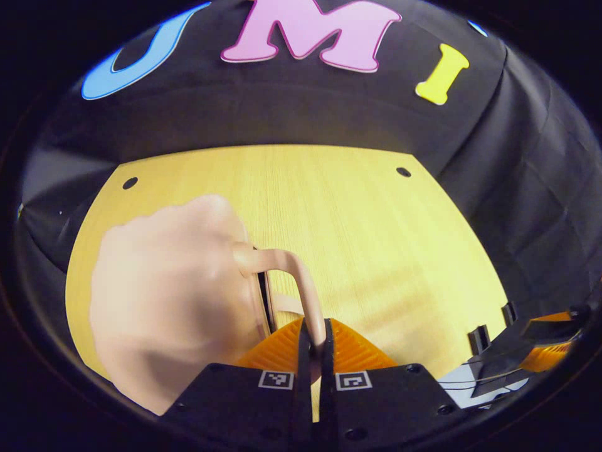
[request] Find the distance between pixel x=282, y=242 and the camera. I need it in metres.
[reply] 0.304 metres from the camera.
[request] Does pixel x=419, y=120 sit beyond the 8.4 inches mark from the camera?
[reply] Yes
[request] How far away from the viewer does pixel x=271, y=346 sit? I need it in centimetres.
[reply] I'd estimate 9.8 centimetres.
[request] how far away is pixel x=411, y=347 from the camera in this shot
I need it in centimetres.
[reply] Depth: 21.2 centimetres.
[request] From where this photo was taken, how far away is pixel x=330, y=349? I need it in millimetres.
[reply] Pixel x=330, y=349 sits about 92 millimetres away.
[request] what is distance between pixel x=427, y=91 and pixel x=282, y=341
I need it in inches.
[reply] Roughly 23.3 inches in a straight line.
